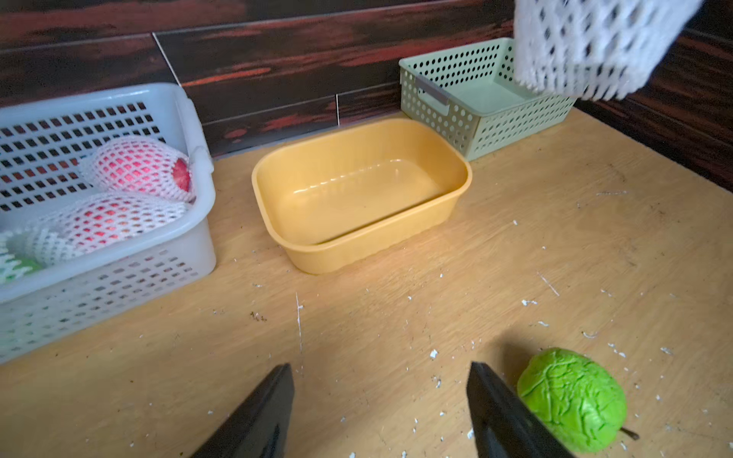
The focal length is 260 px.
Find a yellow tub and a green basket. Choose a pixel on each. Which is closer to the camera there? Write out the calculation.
Yellow tub: pixel (360, 186), depth ≈ 36.8 cm
Green basket: pixel (441, 73), depth ≈ 51.0 cm
Compare the depths: 36.8 < 51.0
Closer: yellow tub
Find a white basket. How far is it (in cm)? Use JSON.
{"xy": [143, 272], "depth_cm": 22.0}
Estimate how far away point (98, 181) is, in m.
0.278
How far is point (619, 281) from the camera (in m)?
0.300
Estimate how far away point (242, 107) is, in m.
0.398
